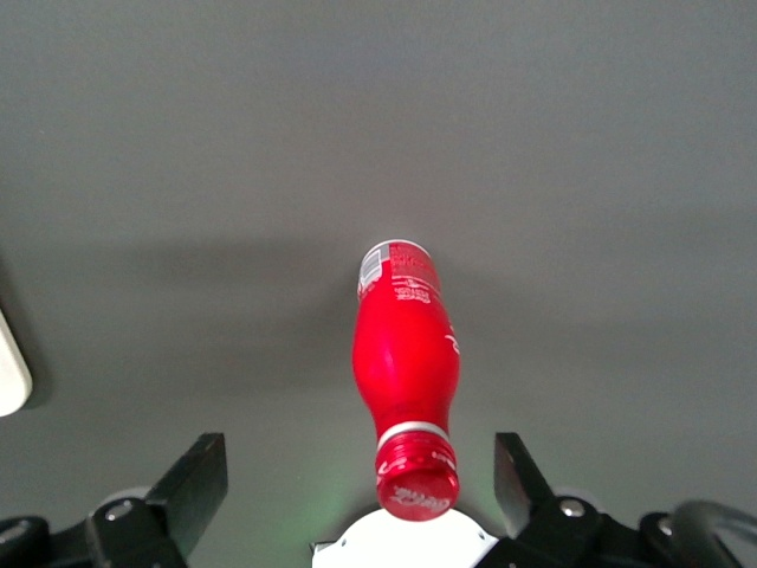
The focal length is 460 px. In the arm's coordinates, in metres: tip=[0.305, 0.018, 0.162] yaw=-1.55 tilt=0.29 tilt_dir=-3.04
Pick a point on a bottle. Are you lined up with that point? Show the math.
Bottle: at (406, 355)
Where the gripper would land: (358, 371)
Offset right in the picture ≈ 0.019 m
Offset up in the picture ≈ 0.012 m
Picture right, in the arm's axes = (cos(yaw), sin(yaw)) = (cos(-1.55), sin(-1.55)) = (0.021, -1.000)
Picture up, in the arm's axes = (-sin(yaw), cos(yaw)) = (1.000, 0.021)
Move = offset right * picture right + offset up * picture up = 0.019 * (0.021, -1.000) + 0.012 * (1.000, 0.021) = (0.012, -0.019) m
New position = tip + move = (0.305, 0.018) + (0.012, -0.019) = (0.317, -0.001) m
Length of the move = sqrt(0.012^2 + (-0.019)^2) = 0.022 m
Lined up (within 0.02 m)? 0.022 >= 0.02, so no
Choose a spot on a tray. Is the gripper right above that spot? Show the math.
Tray: at (11, 369)
Where the gripper would land: (358, 371)
Offset right in the picture ≈ -0.266 m
Offset up in the picture ≈ -0.077 m
Picture right, in the arm's axes = (cos(yaw), sin(yaw)) = (cos(-1.55), sin(-1.55)) = (0.021, -1.000)
Picture up, in the arm's axes = (-sin(yaw), cos(yaw)) = (1.000, 0.021)
Move = offset right * picture right + offset up * picture up = -0.266 * (0.021, -1.000) + (-0.077) * (1.000, 0.021) = (-0.083, 0.264) m
New position = tip + move = (0.305, 0.018) + (-0.083, 0.264) = (0.222, 0.282) m
Length of the move = sqrt((-0.083)^2 + 0.264^2) = 0.277 m
Lined up (within 0.02 m)? 0.277 >= 0.02, so no
